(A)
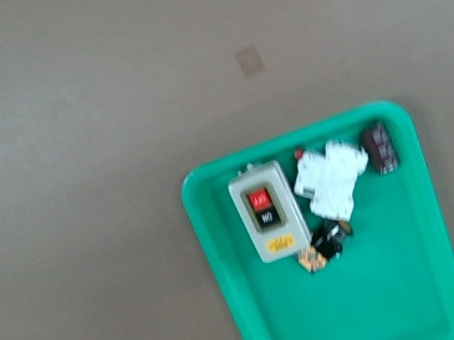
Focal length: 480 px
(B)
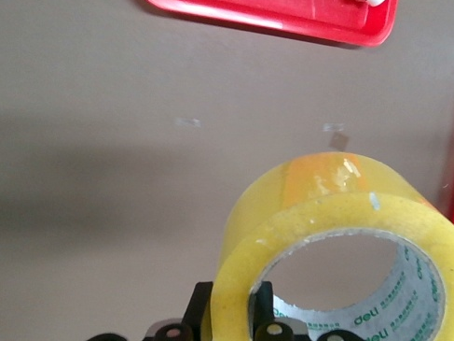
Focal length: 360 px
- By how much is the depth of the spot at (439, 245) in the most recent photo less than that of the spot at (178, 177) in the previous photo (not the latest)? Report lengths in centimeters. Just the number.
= 44.1
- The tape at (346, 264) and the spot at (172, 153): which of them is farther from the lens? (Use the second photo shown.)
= tape at (346, 264)
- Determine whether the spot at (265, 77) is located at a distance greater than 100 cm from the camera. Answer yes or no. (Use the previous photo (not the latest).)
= no
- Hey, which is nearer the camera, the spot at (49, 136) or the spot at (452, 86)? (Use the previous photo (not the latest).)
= spot at (452, 86)
